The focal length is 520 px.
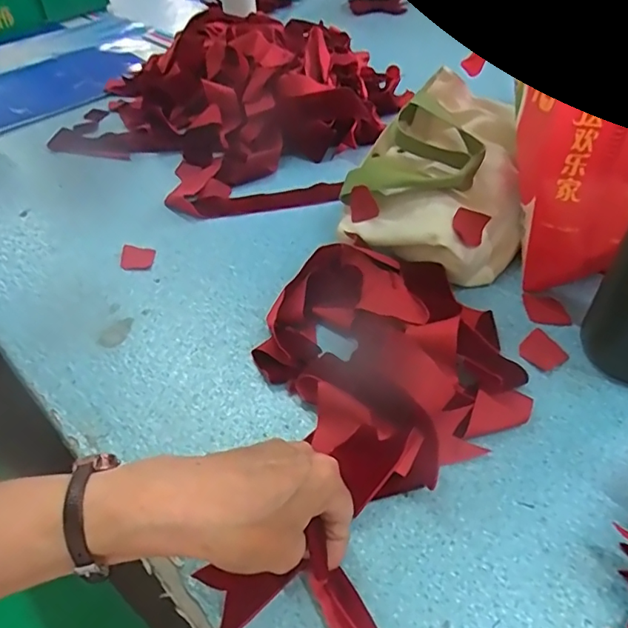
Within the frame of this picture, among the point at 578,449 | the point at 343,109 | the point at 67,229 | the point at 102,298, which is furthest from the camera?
the point at 343,109

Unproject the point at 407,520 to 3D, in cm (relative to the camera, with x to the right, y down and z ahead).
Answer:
(6.0, 13.3, 33.3)

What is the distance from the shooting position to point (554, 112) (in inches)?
16.16

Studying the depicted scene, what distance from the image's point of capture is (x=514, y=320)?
45.0 cm

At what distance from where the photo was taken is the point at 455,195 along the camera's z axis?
1.579ft

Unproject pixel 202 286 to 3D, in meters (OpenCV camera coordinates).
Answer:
(-0.107, -0.027, 0.498)

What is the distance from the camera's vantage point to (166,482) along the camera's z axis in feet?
0.791

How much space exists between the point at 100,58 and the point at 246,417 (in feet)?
2.768

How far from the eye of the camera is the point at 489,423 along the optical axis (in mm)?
376

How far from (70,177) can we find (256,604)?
57.3 cm

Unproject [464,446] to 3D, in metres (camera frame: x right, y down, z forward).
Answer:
(0.106, 0.094, 0.365)

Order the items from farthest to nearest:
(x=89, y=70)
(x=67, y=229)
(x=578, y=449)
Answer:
(x=89, y=70), (x=67, y=229), (x=578, y=449)

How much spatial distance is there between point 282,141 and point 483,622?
1.813ft

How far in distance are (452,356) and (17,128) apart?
2.333 feet

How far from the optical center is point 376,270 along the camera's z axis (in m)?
0.488

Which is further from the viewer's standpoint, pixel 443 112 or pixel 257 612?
pixel 443 112

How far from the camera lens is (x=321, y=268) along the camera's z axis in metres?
0.474

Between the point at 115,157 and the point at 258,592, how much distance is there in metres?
0.580

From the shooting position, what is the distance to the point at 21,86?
33.51 inches

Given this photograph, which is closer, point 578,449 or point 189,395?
point 578,449

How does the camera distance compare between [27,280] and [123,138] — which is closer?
[27,280]

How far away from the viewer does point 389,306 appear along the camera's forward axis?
17.28 inches

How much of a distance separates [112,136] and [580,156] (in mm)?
595
